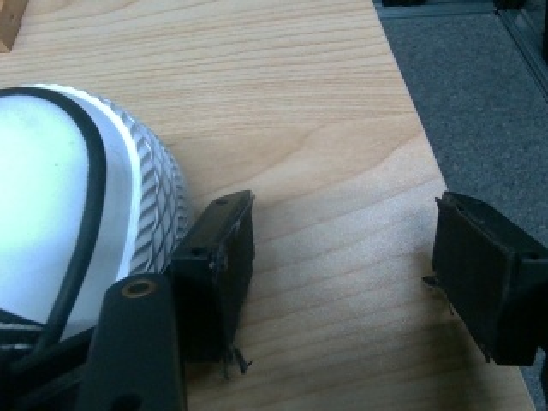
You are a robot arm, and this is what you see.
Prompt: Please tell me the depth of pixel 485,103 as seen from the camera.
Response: 0.94 metres, roughly.

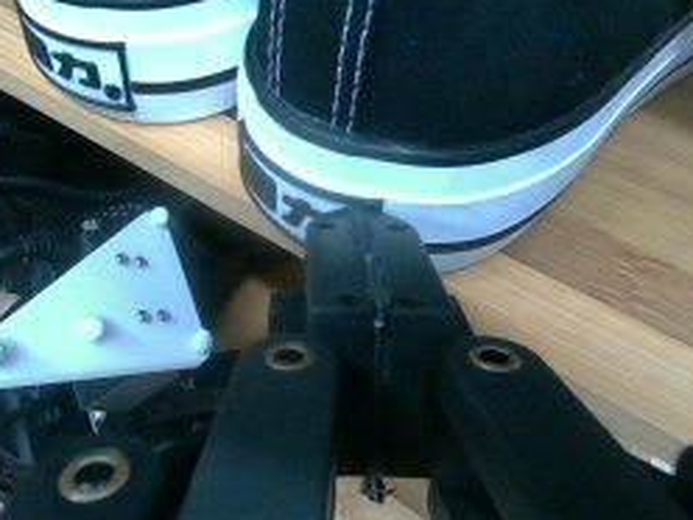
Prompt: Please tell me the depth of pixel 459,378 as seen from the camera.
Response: 0.07 metres, roughly.

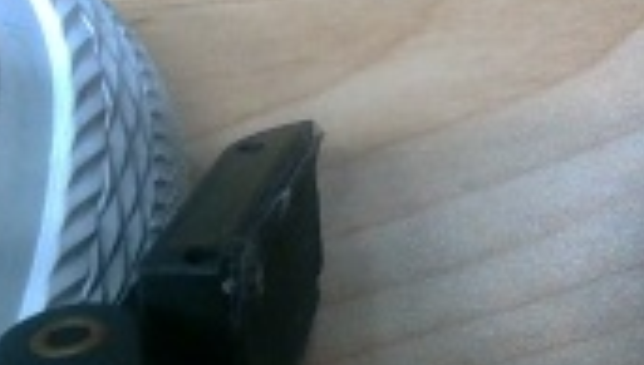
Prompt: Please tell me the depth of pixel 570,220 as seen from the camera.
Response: 0.11 metres, roughly.

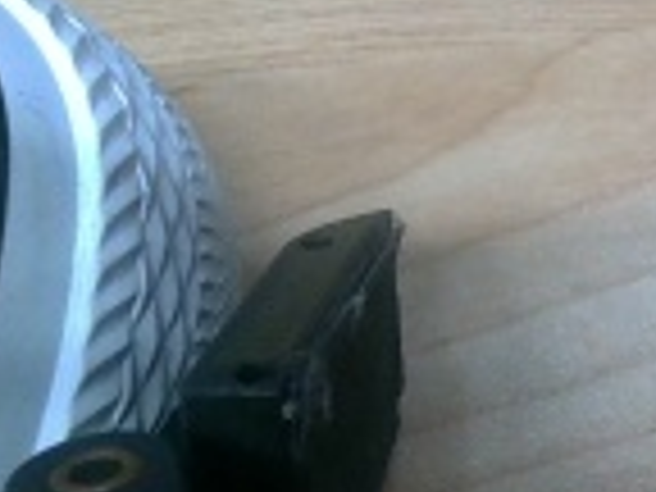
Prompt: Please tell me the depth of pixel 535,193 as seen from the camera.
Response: 0.12 metres, roughly.

